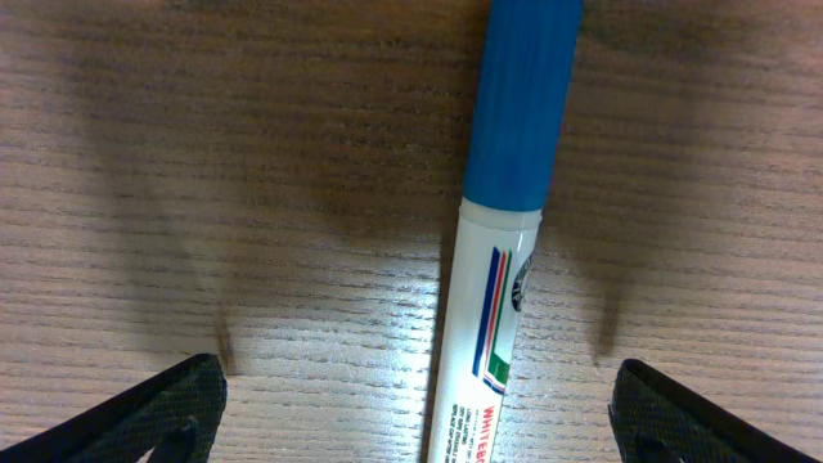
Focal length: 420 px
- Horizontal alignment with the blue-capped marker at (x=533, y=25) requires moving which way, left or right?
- right
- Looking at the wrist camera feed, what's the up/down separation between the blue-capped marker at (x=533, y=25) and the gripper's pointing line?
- up: 7.3 centimetres
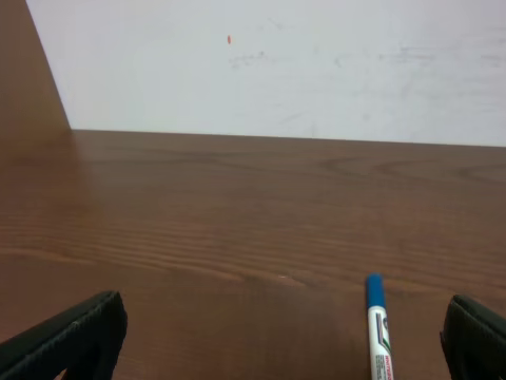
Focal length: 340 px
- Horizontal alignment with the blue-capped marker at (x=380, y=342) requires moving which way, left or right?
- right
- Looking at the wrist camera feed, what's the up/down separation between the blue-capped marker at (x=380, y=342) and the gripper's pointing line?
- down: 13.8 centimetres
